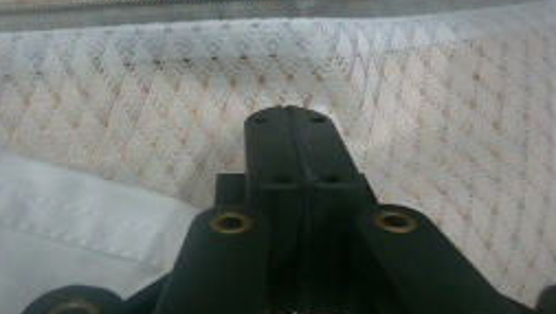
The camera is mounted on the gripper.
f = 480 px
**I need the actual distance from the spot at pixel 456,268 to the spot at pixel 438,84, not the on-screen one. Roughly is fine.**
9 cm

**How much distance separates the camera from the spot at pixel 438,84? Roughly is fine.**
14 cm

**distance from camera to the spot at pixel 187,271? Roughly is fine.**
7 cm

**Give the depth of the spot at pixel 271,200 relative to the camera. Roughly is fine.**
8 cm

